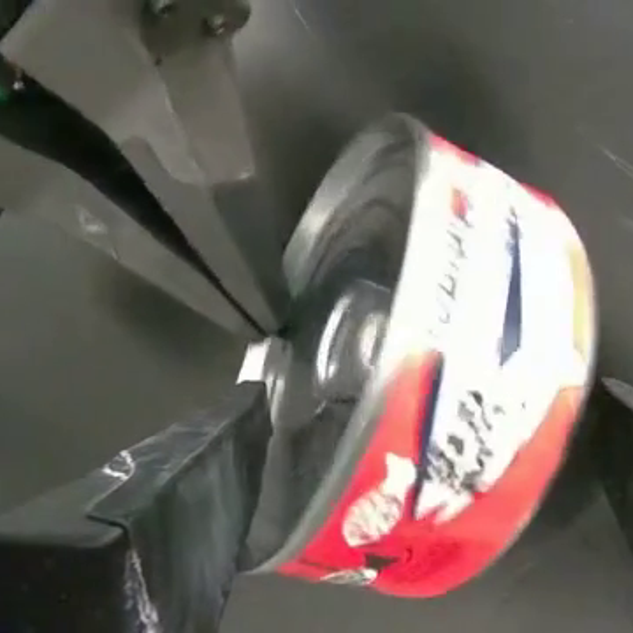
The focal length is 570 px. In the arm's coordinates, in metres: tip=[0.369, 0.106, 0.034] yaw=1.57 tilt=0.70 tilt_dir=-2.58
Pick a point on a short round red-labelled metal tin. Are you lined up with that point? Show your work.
Short round red-labelled metal tin: at (438, 275)
Spot straight below the gripper: (443, 409)
Gap right in the picture ≈ 0.008 m
Gap up in the picture ≈ 0.019 m
Picture right, in the arm's axes = (cos(yaw), sin(yaw)) = (cos(1.57), sin(1.57)) = (0.001, 1.000)
Picture up, in the arm's axes = (-sin(yaw), cos(yaw)) = (-1.000, 0.001)
Move = gap right × picture right + gap up × picture up = 0.008 × (0.001, 1.000) + 0.019 × (-1.000, 0.001) = (-0.019, 0.008) m
New position = tip + move = (0.369, 0.106) + (-0.019, 0.008) = (0.350, 0.114) m
Length of the move = √((-0.019)² + 0.008²) = 0.021 m
Lined up (within 0.02 m)? 0.021 ≥ 0.02, so no
